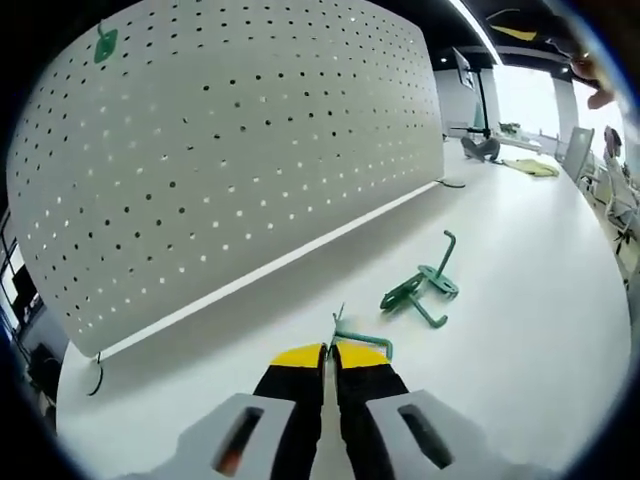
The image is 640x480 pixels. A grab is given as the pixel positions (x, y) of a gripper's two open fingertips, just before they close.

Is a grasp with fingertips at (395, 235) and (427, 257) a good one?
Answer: No

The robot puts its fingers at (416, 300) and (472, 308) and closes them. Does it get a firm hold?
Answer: No

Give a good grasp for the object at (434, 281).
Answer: [[416, 266], [473, 278]]

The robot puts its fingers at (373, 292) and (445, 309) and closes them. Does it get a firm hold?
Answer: Yes

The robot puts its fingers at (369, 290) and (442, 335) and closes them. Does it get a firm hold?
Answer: Yes

